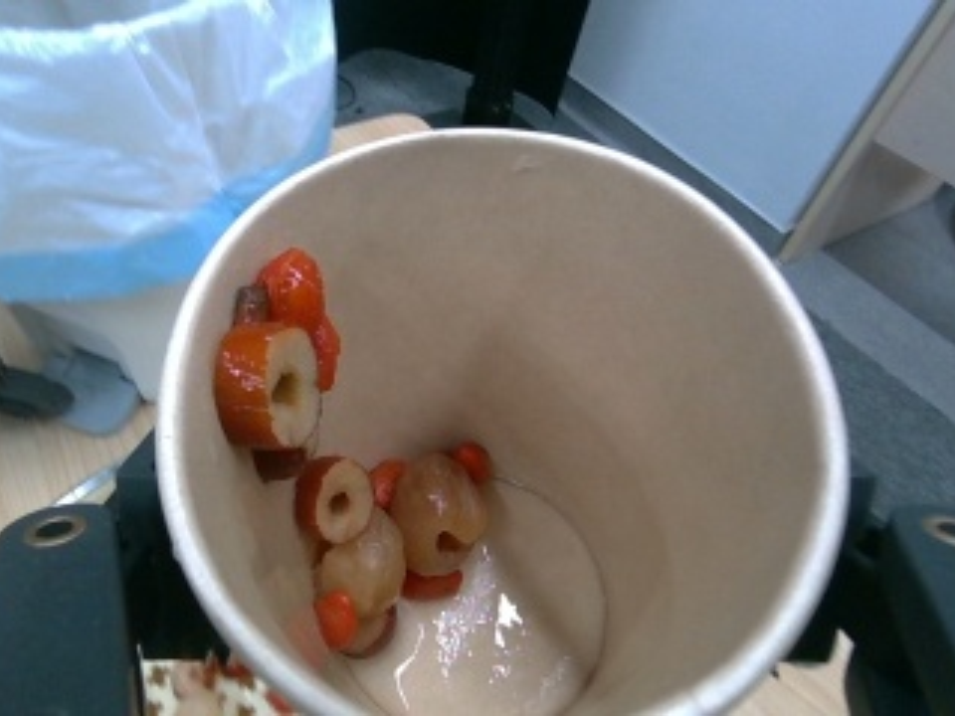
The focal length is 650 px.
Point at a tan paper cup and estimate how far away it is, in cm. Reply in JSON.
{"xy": [574, 323], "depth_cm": 11.6}
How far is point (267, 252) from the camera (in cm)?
8.7
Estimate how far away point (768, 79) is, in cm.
136.8
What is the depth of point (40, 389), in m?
0.379
